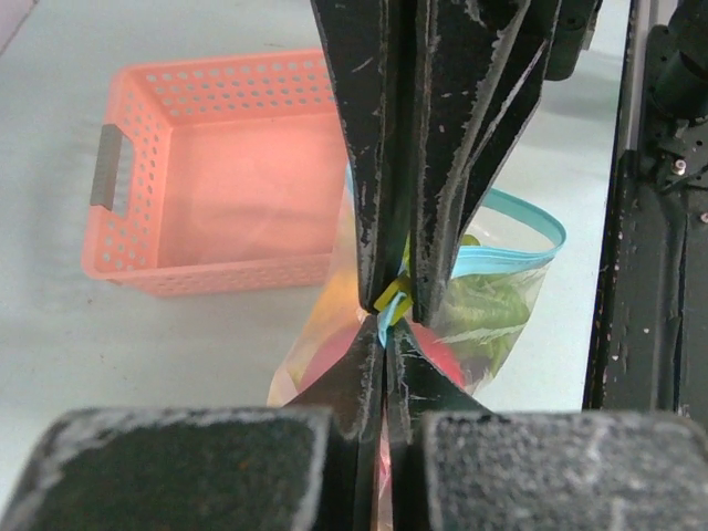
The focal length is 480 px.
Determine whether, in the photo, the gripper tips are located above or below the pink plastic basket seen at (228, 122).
Below.

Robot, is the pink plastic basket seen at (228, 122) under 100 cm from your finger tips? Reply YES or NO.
YES.

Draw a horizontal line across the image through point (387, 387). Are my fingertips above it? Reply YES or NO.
YES.

